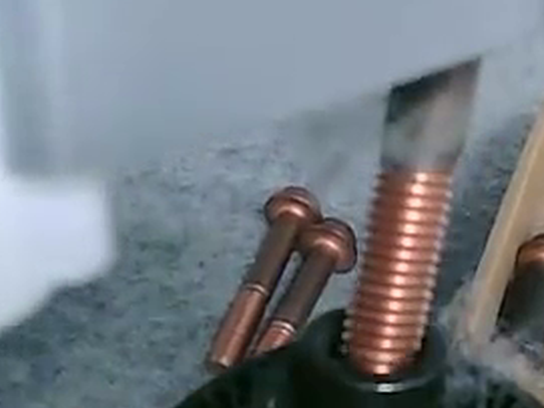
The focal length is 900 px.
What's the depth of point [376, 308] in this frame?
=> Point [376, 308] sits about 10.5 cm away.
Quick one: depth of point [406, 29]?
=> 7.1 cm from the camera.
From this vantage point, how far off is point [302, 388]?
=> I'd estimate 11.1 cm.
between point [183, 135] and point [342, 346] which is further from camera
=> Farther: point [342, 346]
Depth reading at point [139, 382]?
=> Maybe 26.3 cm.
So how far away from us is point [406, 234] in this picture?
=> Its depth is about 10.4 cm.
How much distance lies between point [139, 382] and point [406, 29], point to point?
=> 20.8 cm
